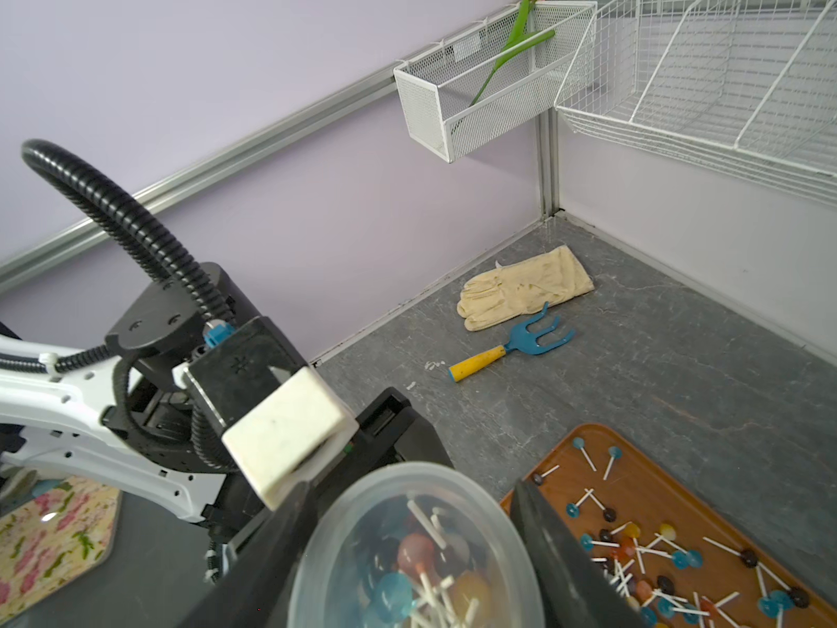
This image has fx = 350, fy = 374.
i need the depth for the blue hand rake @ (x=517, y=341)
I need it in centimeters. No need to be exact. 61 cm
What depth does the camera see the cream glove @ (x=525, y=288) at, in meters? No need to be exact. 0.68 m
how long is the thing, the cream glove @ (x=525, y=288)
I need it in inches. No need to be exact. 10 in
